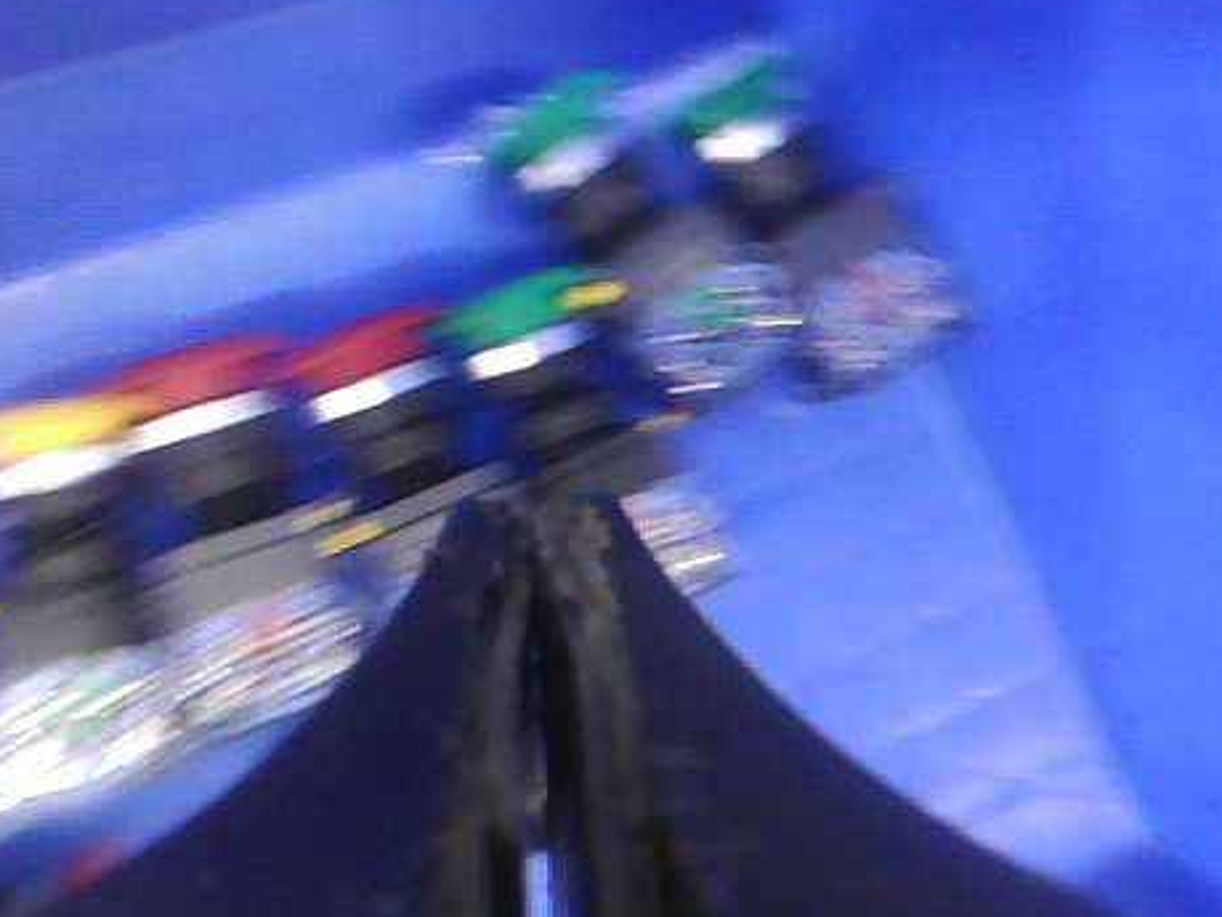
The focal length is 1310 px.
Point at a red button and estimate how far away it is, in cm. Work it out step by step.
Position in the image: (203, 373)
Edges: (127, 393), (279, 352)
Size in pixels = √((279 − 127)² + (393 − 352)²) = 157 px
True size ≈ 2.9 cm
Distance = focal length × true size ÷ size in pixels = 1310 × 2.9 ÷ 157 = 24.2 cm
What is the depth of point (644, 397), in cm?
27.3
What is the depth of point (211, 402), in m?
0.250
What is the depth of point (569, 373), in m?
0.266
